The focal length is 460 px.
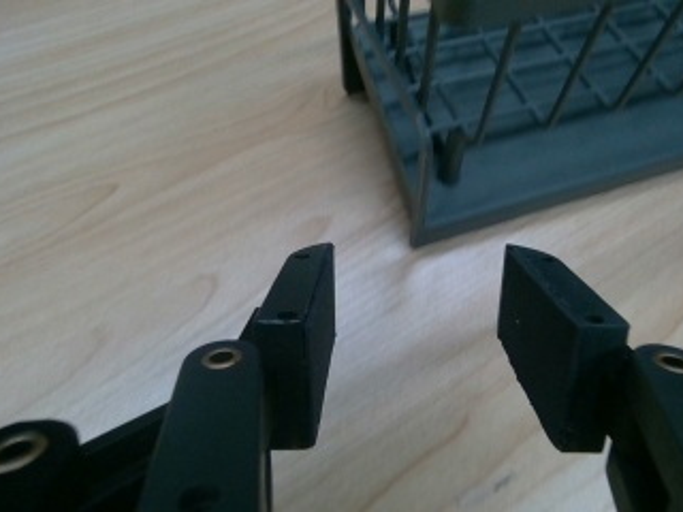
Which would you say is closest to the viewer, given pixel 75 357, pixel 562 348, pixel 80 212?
pixel 562 348

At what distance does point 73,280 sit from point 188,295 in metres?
0.046

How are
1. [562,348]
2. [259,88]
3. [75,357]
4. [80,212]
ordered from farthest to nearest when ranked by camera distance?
[259,88] → [80,212] → [75,357] → [562,348]

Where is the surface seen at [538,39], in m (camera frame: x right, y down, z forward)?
(0.093, -0.103, 0.212)

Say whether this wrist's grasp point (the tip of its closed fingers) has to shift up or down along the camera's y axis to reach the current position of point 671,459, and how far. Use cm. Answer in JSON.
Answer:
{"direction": "down", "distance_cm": 1.7}

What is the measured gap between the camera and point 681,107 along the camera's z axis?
0.631 feet

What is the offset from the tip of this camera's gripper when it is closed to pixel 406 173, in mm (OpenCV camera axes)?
(7, -38, 60)

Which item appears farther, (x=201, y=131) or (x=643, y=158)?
(x=201, y=131)

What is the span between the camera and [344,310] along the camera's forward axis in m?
0.173

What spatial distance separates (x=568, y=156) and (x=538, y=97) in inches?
1.18

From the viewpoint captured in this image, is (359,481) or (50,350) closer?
(359,481)

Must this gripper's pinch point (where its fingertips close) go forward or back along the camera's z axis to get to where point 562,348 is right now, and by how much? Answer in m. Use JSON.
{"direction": "back", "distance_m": 0.039}

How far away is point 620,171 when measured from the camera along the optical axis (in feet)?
0.604

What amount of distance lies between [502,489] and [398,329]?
62 millimetres

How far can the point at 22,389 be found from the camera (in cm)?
16.4

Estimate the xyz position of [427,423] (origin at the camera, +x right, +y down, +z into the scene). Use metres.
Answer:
(0.029, 0.056, 0.153)

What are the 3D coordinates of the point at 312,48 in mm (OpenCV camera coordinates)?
(-15, -110, 245)

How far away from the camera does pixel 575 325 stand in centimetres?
6.9

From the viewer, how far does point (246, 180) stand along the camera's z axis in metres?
0.204

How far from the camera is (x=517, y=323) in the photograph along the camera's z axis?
0.091 metres

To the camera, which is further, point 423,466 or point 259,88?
point 259,88

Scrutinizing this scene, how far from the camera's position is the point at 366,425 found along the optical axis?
0.153 m

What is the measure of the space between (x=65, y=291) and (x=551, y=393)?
0.574ft

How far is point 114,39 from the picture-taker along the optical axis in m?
0.252

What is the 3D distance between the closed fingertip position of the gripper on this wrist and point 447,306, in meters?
0.065

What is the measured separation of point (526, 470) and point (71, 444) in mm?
134

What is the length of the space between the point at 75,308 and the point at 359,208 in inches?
4.50
